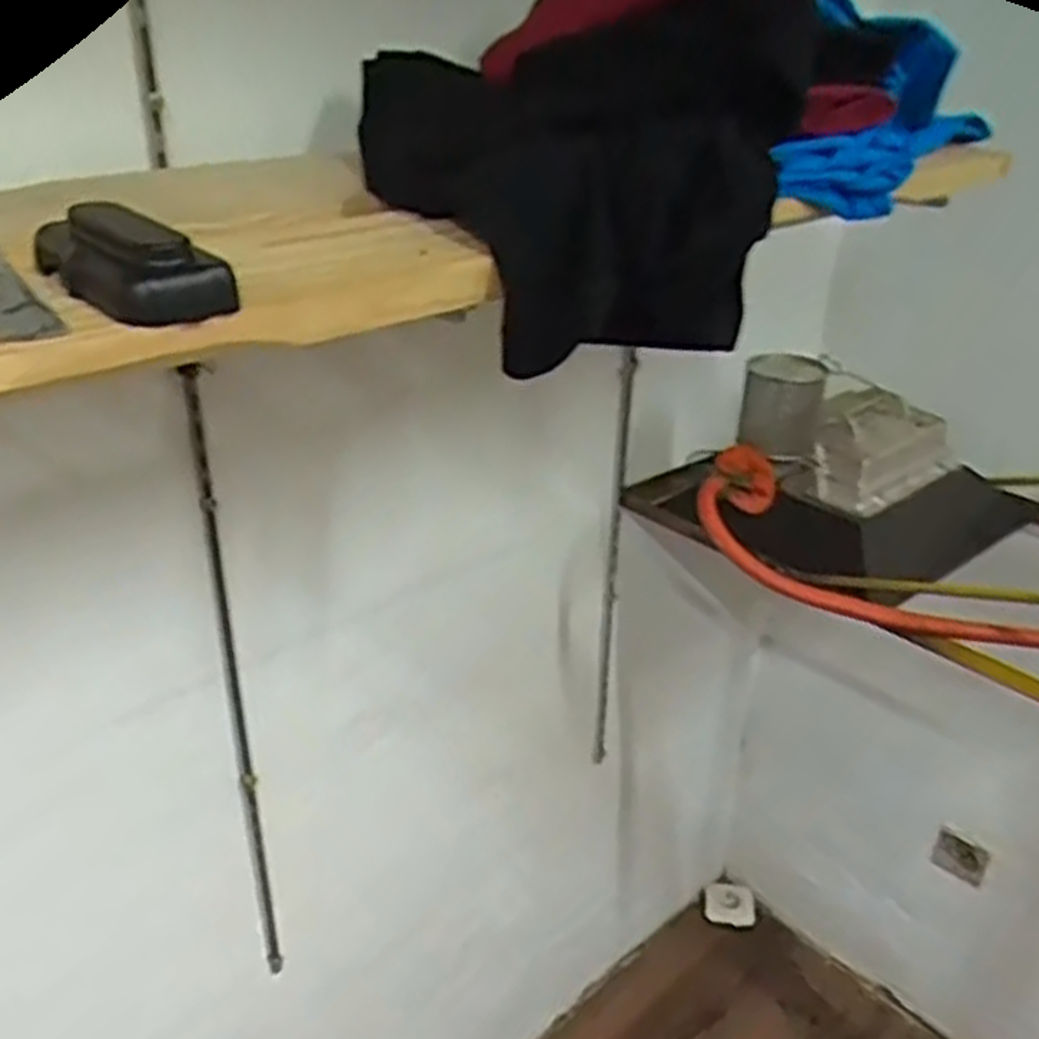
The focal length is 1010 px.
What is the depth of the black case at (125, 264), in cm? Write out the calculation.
Opposite edges: (46, 224), (228, 314)
Physical span: about 8.5 cm
Span in pixels = sqrt((228 - 46)^2 + (314 - 224)^2) = 203 px
Distance = focal length * physical span / span in pixels = 1010 * 8.5 / 203 = 42.3 cm
